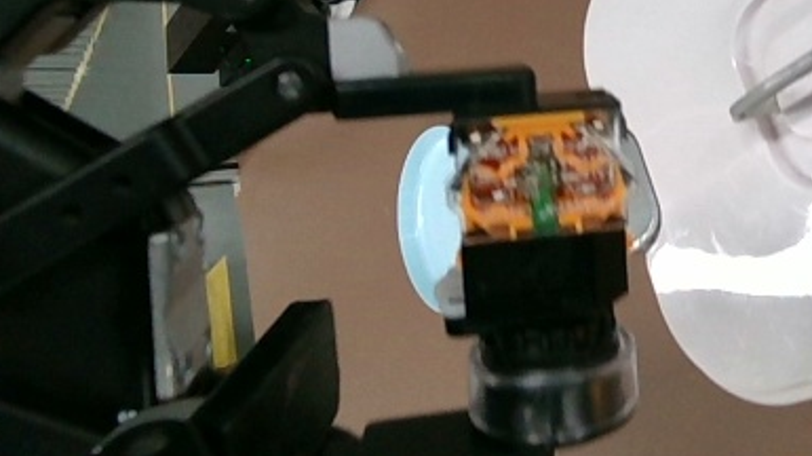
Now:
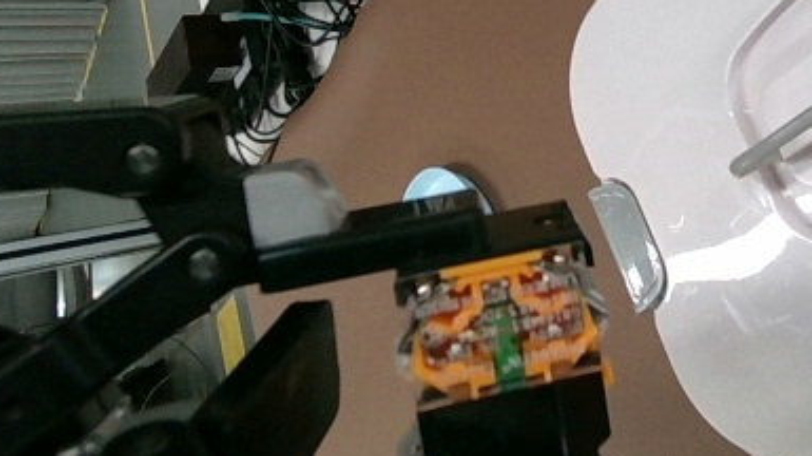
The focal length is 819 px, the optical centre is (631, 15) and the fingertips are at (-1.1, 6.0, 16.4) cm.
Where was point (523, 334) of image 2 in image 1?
[560, 187]
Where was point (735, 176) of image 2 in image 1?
[733, 121]
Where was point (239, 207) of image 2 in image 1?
[323, 44]
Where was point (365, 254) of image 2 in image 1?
[428, 96]
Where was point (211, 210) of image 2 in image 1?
[299, 42]
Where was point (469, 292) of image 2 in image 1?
[516, 142]
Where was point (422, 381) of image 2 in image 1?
[468, 217]
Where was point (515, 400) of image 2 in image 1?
[548, 246]
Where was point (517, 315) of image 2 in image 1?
[557, 169]
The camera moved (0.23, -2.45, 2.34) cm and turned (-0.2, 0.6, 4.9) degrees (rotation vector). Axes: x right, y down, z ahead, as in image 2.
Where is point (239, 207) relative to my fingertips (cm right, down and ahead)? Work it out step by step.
Match in image 1: (323, 44)
Lens distortion: small
Without the rotation = (323, 44) rotated by (0.2, -0.6, -4.9) degrees = (317, 68)
Parallax in y = 68 - 207 = -139 px
Pixels from centre = 68 - 15 = 53 px
Depth = (focal length × move down - pixels from centre × move ahead) / parallax = (819 × (-2.45) - 53 × 2.34) / (-139) = (-2006.55 - 124.02) / (-139) = -2130.57 / (-139) = 15.3 cm
Right of the camera = (x - centre x) × depth / focal length = (239 - 631) × 15.3 / 819 = -7.3 cm
Down from the camera = (y - centre y) × depth / focal length = (207 - 15) × 15.3 / 819 = 3.6 cm
From the fingertips = (right, down, depth) - fingertips = (-7.3, 3.6, 15.3) - (-1.1, 6.0, 16.4) = (-6.2, -2.4, -1.1) cm
Would the fingertips close on that exact spot? no
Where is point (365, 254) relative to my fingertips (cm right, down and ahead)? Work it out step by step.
Match in image 1: (428, 96)
Lens distortion: small
Without the rotation = (428, 96) rotated by (0.2, -0.6, -4.9) degrees = (427, 111)
Parallax in y = 111 - 254 = -143 px
Pixels from centre = 111 - 15 = 96 px
Depth = (focal length × move down - pixels from centre × move ahead) / parallax = (819 × (-2.45) - 96 × 2.34) / (-143) = (-2006.55 - 224.64) / (-143) = -2231.19 / (-143) = 15.6 cm
Right of the camera = (x - centre x) × depth / focal length = (365 - 631) × 15.6 / 819 = -5.1 cm
Down from the camera = (y - centre y) × depth / focal length = (254 - 15) × 15.6 / 819 = 4.6 cm
From the fingertips = (right, down, depth) - fingertips = (-5.1, 4.6, 15.6) - (-1.1, 6.0, 16.4) = (-4.0, -1.4, -0.8) cm
Would the fingertips close on that exact spot? maybe
